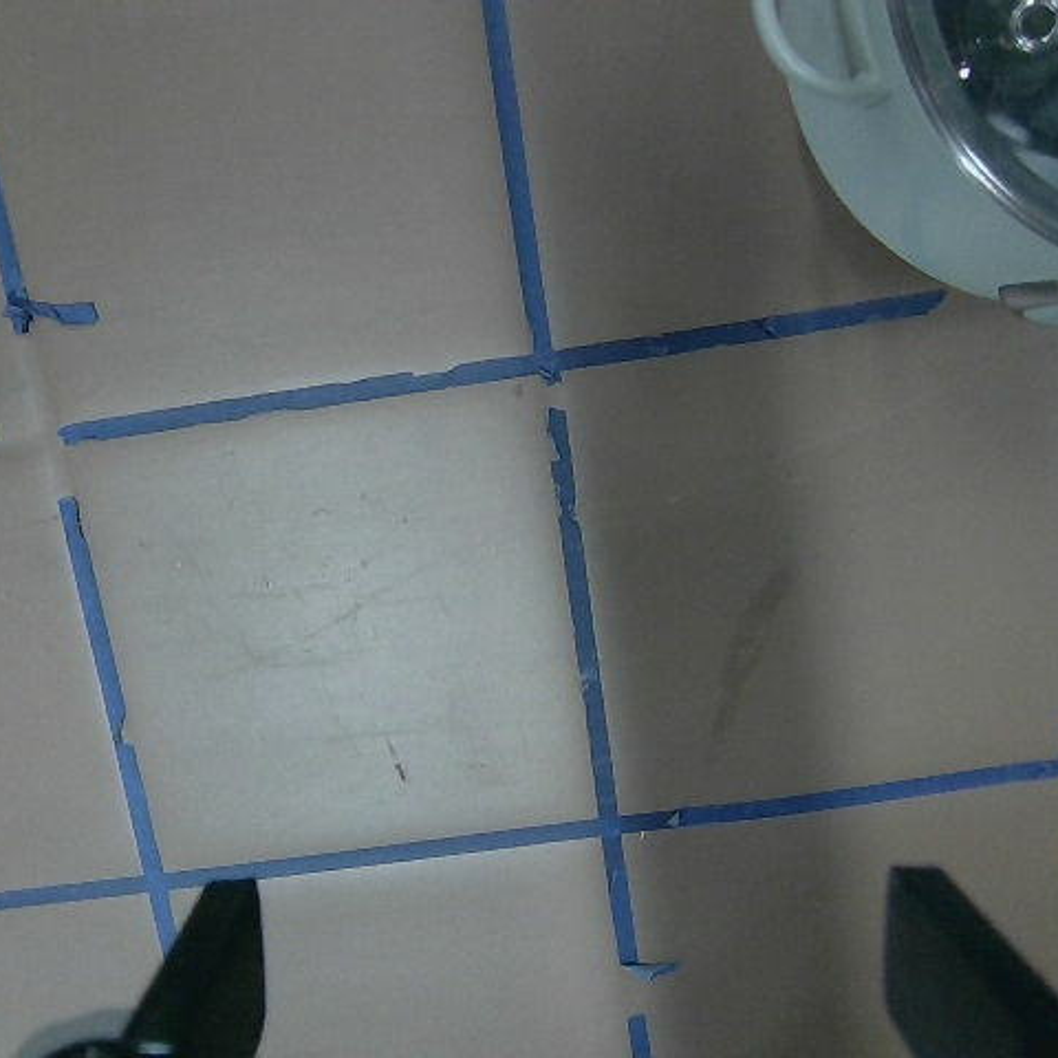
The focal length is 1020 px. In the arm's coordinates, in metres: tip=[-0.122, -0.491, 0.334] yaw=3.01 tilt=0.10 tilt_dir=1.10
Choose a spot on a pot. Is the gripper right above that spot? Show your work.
Pot: pixel (1041, 192)
Where the gripper would land: (535, 511)
Gap right in the picture: about 0.163 m
Gap up in the picture: about 0.130 m
Picture right, in the arm's axes = (cos(yaw), sin(yaw)) = (cos(3.01), sin(3.01)) = (-0.991, 0.131)
Picture up, in the arm's axes = (-sin(yaw), cos(yaw)) = (-0.131, -0.991)
Move = gap right * picture right + gap up * picture up = 0.163 * (-0.991, 0.131) + 0.130 * (-0.131, -0.991) = (-0.179, -0.107) m
Target = tip + move = (-0.122, -0.491) + (-0.179, -0.107) = (-0.301, -0.598) m
Distance to move = sqrt((-0.179)^2 + (-0.107)^2) = 0.209 m
Lined up (within 0.02 m)? 0.209 >= 0.02, so no
